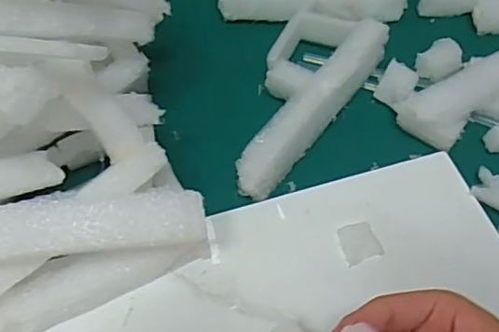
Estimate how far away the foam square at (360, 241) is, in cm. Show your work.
Edge pixels: (344, 225), (359, 263)
Actual size ≈ 3.0 cm
Apparent size = √((359 − 344)² + (263 − 225)²) = 41 px
Focal length ≈ 550 px
Distance = focal length × actual size ÷ apparent size = 550 × 3.0 ÷ 41 = 40.2 cm
